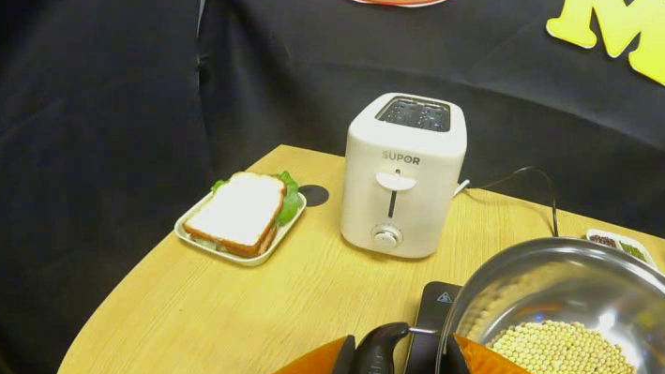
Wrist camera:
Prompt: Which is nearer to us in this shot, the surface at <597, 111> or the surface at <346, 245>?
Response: The surface at <346, 245>

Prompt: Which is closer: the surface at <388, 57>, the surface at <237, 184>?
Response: The surface at <237, 184>

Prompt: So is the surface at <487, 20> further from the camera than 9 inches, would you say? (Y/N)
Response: Y

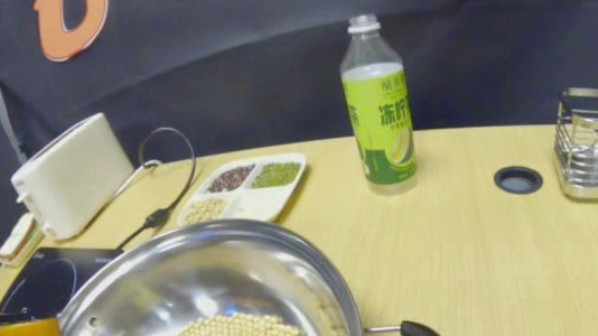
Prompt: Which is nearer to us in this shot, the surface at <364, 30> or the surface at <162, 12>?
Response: The surface at <364, 30>

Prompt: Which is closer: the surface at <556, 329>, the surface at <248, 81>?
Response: The surface at <556, 329>

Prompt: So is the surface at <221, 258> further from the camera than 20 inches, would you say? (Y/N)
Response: N

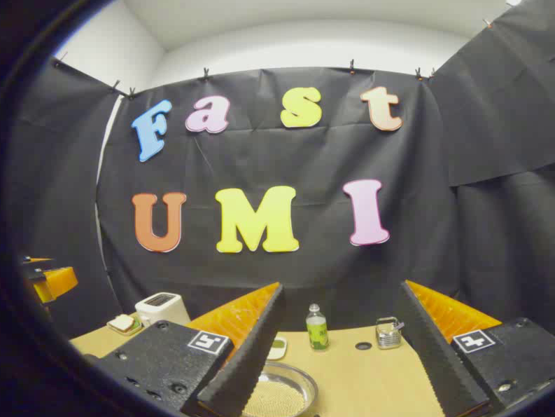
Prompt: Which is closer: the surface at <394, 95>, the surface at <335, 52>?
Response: The surface at <394, 95>

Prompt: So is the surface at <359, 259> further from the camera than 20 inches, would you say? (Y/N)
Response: Y

